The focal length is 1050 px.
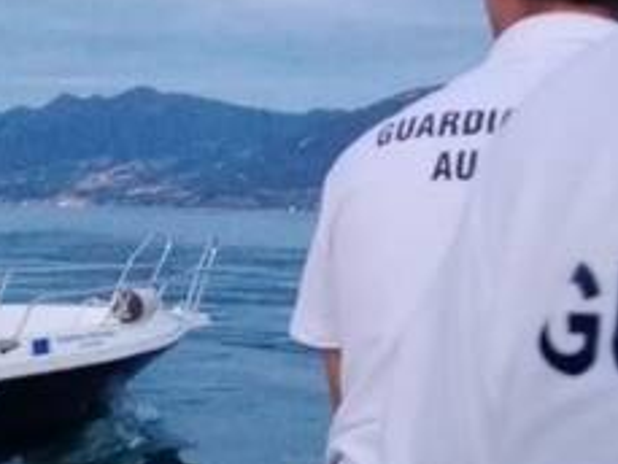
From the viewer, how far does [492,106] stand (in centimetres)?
172

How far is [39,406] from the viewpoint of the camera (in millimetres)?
9044

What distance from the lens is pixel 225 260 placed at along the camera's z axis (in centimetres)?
4077

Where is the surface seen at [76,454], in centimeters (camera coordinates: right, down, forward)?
(-223, 214, 974)

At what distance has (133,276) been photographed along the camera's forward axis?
3140cm

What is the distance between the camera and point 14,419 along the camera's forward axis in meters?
8.81

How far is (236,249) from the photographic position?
49326 mm

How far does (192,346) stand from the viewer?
18269 mm

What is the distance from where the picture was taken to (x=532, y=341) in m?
0.84

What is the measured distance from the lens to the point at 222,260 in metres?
40.9
